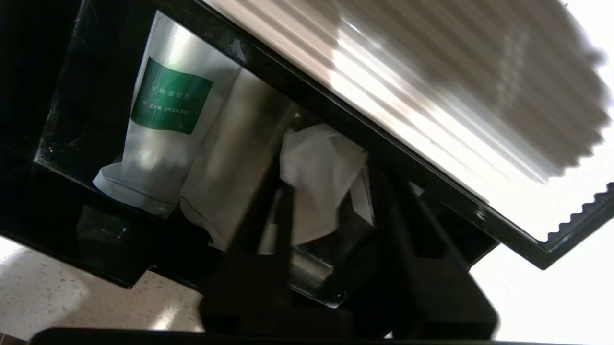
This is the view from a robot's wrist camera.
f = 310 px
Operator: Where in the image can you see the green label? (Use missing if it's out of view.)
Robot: (x=167, y=105)
